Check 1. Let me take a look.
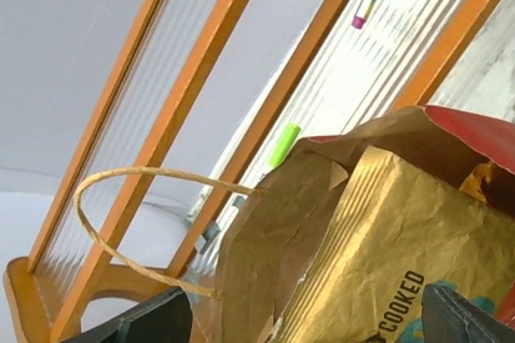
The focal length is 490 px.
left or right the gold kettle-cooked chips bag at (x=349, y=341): Right.
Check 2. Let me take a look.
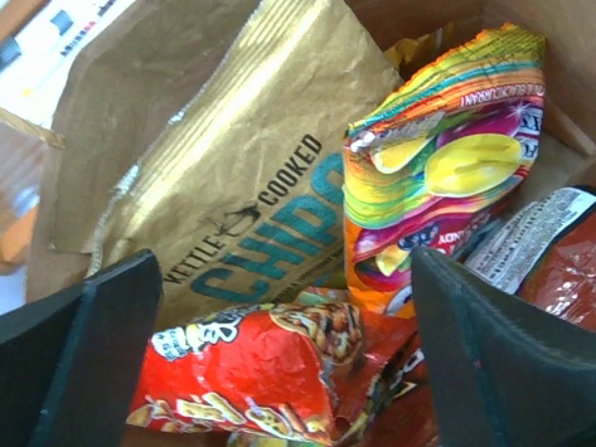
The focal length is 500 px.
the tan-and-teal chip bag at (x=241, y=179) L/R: Left.
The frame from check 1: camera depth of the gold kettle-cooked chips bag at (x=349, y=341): 28.1 cm.
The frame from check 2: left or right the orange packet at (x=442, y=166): Right.
